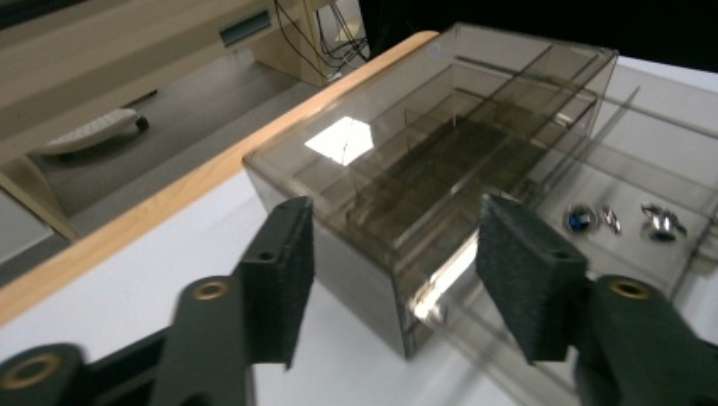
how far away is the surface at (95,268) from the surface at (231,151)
Around 0.191 metres
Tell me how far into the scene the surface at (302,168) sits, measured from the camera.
Around 0.268 metres
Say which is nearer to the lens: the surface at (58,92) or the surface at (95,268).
The surface at (95,268)
